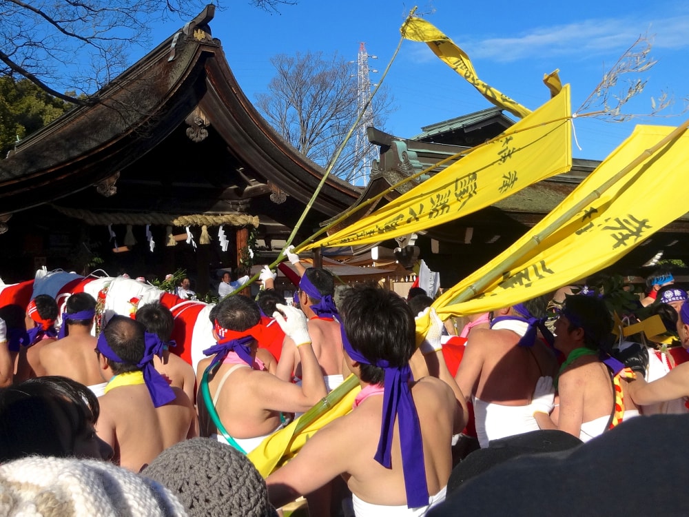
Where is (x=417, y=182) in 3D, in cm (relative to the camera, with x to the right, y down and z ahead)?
(67, -70, 551)

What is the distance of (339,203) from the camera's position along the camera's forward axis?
818cm

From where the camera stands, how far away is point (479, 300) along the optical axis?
2.54 m

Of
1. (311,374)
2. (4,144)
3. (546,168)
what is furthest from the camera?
(4,144)

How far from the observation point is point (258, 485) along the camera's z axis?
49.3 inches

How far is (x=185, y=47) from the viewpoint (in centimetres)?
705

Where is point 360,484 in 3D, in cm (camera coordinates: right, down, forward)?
(6, 84, 222)

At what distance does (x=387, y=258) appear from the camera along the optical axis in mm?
7320

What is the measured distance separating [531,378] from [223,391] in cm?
191

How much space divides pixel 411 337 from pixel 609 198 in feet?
4.05

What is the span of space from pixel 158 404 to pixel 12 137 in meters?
13.1

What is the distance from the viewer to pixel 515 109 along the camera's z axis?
470 cm

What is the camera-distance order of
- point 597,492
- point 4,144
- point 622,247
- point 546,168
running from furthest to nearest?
point 4,144 → point 546,168 → point 622,247 → point 597,492

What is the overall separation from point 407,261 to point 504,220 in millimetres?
1197

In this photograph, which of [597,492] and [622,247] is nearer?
[597,492]

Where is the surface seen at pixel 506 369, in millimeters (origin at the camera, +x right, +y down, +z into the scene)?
(1005, 688, 3703)

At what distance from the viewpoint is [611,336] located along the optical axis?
327cm

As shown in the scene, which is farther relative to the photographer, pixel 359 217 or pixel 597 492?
pixel 359 217

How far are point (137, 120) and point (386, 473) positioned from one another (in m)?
5.58

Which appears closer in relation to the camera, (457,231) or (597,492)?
(597,492)

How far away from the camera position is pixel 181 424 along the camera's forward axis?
340cm

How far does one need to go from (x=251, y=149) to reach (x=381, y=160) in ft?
7.59

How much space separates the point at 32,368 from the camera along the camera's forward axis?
491cm
